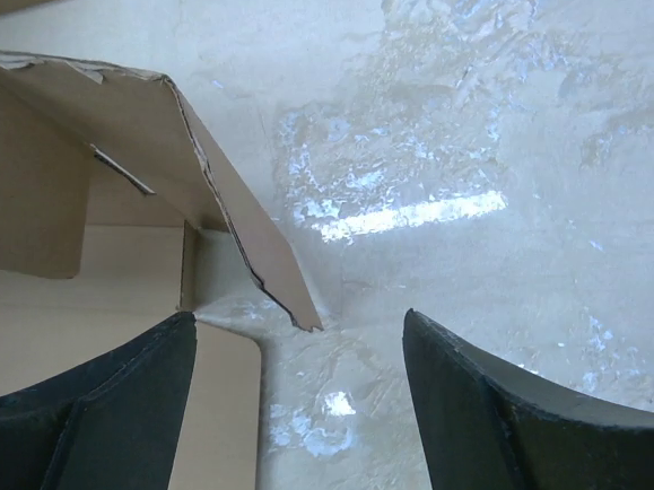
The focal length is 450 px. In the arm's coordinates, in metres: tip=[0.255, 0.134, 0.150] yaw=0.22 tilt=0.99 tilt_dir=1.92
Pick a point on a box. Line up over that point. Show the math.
Box: pixel (80, 175)
Where the gripper would land: (339, 317)
Gap right in the picture ≈ -0.091 m
Gap up in the picture ≈ 0.057 m
Picture right, in the arm's axes = (cos(yaw), sin(yaw)) = (cos(0.22), sin(0.22)) = (0.976, 0.218)
Picture up, in the arm's axes = (-sin(yaw), cos(yaw)) = (-0.218, 0.976)
Move = gap right × picture right + gap up × picture up = -0.091 × (0.976, 0.218) + 0.057 × (-0.218, 0.976) = (-0.101, 0.036) m
New position = tip + move = (0.255, 0.134) + (-0.101, 0.036) = (0.154, 0.170) m
Distance to move = √((-0.101)² + 0.036²) = 0.107 m
Lined up before moving (within 0.02 m)? 0.107 ≥ 0.02, so no
